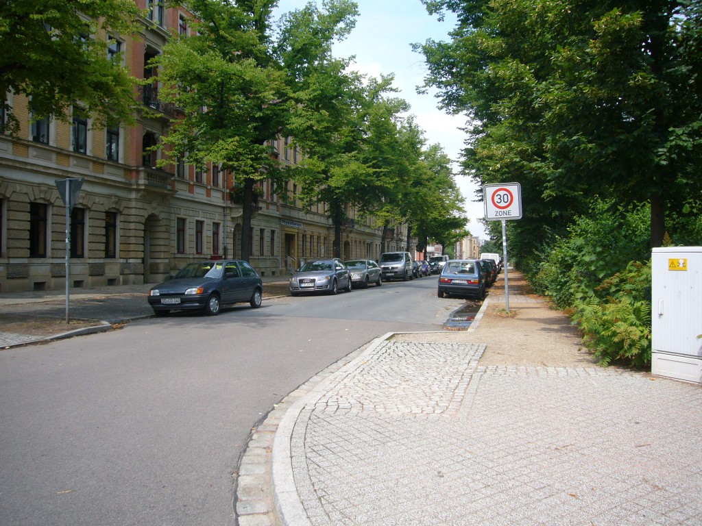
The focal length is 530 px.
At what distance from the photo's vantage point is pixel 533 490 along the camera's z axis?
331 cm

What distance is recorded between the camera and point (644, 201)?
873cm

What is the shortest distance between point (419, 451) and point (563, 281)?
10.0 metres

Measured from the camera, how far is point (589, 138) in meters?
7.89

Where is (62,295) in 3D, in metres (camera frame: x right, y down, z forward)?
(-10.62, 1.20, 19.41)

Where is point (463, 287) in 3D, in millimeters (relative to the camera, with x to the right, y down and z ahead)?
(4423, 981, 20703)

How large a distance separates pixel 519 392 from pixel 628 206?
4.83 m

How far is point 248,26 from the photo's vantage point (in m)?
22.1

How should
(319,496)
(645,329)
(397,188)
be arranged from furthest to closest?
(397,188) > (645,329) > (319,496)

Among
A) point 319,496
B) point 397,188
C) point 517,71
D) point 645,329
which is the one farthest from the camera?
point 397,188

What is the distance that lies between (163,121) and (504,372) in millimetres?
27367

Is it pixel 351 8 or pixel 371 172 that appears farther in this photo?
pixel 371 172

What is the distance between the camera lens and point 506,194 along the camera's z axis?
43.0 feet

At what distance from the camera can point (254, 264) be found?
39.1m

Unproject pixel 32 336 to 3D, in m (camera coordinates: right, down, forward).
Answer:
(-5.94, 1.38, 9.85)

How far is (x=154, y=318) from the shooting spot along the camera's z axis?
13875 millimetres

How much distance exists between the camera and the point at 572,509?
10.1ft

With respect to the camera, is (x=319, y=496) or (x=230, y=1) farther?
(x=230, y=1)

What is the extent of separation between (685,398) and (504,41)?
24.5 feet

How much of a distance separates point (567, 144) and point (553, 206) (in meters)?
10.1

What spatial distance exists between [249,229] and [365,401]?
61.9 ft

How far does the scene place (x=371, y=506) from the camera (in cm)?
314

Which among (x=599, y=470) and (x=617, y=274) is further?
(x=617, y=274)
